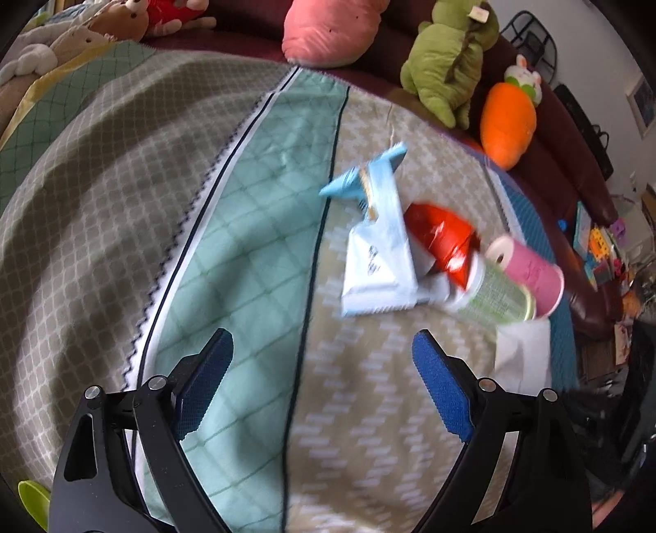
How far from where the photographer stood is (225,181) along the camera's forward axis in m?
0.171

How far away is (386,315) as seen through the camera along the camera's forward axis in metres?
0.168

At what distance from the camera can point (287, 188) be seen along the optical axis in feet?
0.601

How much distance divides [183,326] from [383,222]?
0.121m

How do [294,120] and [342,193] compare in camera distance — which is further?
[294,120]

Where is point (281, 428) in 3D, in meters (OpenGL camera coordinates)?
(-0.021, -0.085, -0.113)

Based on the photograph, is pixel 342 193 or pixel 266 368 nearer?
pixel 266 368

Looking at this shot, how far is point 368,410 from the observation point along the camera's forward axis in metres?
0.134

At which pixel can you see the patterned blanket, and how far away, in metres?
(123, 230), 0.126 metres

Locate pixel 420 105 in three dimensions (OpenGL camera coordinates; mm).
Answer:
(275, 449, -562)

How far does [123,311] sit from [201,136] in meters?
0.157

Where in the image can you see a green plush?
(451, 57)

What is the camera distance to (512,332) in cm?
15.2

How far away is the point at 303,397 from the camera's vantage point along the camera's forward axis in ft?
0.412

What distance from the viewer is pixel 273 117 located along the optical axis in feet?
0.738

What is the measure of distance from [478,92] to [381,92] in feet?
1.365

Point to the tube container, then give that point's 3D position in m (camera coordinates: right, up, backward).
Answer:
[500,295], at (0.132, -0.020, -0.152)

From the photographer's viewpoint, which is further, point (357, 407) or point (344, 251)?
point (344, 251)

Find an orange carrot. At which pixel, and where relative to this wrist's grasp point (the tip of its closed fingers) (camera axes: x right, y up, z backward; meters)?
[508,123], offset (0.619, 0.512, -0.431)

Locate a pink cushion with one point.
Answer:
(336, 29)

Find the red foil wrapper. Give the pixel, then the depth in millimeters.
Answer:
[443, 242], 154 millimeters

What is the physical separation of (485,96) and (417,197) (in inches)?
30.22

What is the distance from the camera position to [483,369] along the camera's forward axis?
0.585ft
